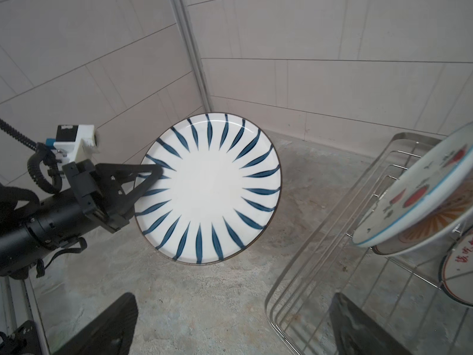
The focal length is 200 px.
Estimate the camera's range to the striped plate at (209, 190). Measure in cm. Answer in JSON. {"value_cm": 27.8}
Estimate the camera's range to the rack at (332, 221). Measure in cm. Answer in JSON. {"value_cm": 40.6}
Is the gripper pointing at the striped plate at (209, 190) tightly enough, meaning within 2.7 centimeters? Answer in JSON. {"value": false}
